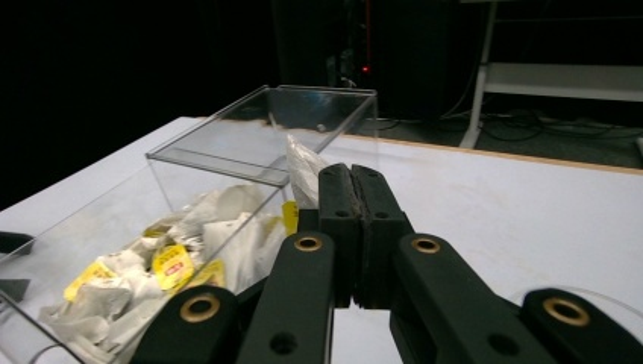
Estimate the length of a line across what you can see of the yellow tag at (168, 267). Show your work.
Actual size ≈ 3.0 cm
Edge pixels: (154, 274), (190, 258)
Size in pixels = √((190 - 154)² + (274 - 258)²) = 39 px
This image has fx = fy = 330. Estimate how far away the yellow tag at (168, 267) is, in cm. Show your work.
Distance from the camera = focal length × actual size / size in pixels = 330 × 3.0 / 39 = 25.4 cm
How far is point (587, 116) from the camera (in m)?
1.774
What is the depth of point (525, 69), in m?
1.572
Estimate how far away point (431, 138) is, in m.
1.829
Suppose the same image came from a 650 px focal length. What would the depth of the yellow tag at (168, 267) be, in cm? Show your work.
Distance from the camera = focal length × actual size / size in pixels = 650 × 3.0 / 39 = 50.0 cm
